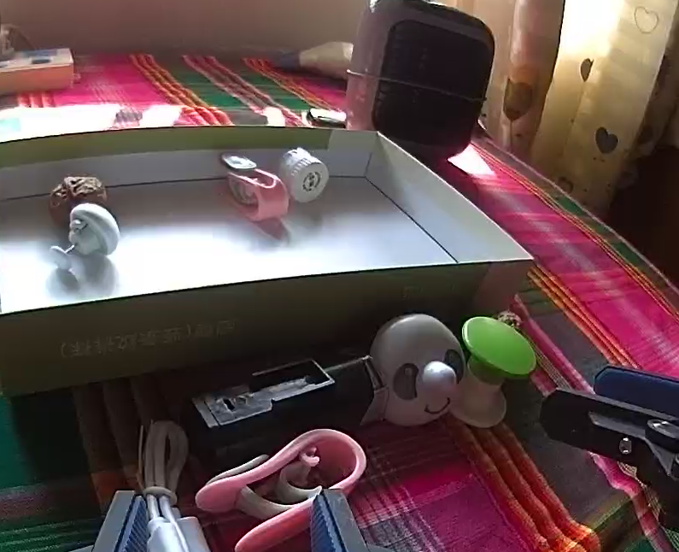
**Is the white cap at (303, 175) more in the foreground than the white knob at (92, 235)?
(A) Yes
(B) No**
B

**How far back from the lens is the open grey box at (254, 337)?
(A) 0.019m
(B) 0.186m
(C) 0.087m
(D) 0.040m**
B

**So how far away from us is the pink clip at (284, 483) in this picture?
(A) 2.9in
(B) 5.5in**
B

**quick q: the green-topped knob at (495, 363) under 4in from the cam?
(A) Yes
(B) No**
B

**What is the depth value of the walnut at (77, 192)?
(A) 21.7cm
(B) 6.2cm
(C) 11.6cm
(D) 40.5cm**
A

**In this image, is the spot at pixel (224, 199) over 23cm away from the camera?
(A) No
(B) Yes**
B

